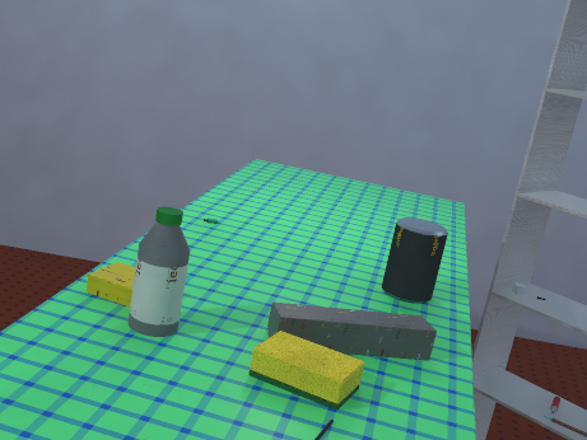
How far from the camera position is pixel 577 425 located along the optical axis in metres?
2.226

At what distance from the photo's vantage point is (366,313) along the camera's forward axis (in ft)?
3.345

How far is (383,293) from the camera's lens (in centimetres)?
123.1

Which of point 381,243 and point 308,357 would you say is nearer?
point 308,357

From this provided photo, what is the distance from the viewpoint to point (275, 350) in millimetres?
878

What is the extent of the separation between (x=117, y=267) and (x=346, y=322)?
11.93 inches

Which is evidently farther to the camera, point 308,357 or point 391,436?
point 308,357

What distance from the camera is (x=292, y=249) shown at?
53.26 inches

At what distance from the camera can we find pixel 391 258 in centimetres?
121.5

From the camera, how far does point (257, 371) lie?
87.6cm

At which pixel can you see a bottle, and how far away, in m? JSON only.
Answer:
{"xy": [159, 276], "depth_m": 0.908}

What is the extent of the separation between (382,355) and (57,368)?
0.393 metres

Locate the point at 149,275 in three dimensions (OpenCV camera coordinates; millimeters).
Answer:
(-161, 62, 909)

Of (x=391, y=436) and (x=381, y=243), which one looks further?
(x=381, y=243)

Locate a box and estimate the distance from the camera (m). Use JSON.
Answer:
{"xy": [355, 330], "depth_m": 0.983}

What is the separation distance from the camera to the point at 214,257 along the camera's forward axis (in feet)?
4.069

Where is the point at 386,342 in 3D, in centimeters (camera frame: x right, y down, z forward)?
(11.0, 14.7, 99.7)

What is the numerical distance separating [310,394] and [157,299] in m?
0.202

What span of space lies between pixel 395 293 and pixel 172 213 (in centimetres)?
42.6

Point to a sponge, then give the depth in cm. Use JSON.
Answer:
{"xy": [307, 369], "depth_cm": 85.2}
